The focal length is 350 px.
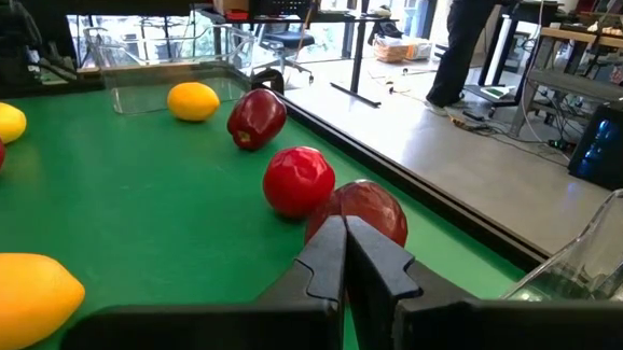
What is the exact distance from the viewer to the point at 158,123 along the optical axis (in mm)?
523

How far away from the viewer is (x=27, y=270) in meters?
0.21

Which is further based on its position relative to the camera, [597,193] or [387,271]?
[597,193]

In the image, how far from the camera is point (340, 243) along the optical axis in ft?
0.27

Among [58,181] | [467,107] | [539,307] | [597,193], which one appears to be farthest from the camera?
[467,107]

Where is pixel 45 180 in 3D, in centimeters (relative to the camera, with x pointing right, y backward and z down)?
(-28.5, -37.3, 0.6)

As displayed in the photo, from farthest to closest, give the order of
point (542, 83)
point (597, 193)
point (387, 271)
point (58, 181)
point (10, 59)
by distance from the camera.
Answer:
1. point (542, 83)
2. point (597, 193)
3. point (10, 59)
4. point (58, 181)
5. point (387, 271)

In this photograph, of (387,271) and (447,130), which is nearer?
(387,271)

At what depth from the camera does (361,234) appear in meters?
0.09

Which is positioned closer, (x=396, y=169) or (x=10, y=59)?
(x=396, y=169)

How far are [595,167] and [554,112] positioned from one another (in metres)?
0.82

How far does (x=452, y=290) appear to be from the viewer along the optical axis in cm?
6.2

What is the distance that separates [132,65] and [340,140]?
0.33 meters

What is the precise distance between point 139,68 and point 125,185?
0.731ft

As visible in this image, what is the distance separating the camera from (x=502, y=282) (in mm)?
292

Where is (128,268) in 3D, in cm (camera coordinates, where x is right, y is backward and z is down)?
(-14.5, -27.8, 7.4)

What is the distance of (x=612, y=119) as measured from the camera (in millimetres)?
2185

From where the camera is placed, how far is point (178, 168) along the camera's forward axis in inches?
16.35

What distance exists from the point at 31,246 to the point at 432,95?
3562 millimetres

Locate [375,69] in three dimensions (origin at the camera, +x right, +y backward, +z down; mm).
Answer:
(841, -4529, -1386)

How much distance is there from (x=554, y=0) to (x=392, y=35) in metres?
2.25

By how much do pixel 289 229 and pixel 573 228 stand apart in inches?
82.91

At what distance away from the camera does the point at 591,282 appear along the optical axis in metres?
0.23
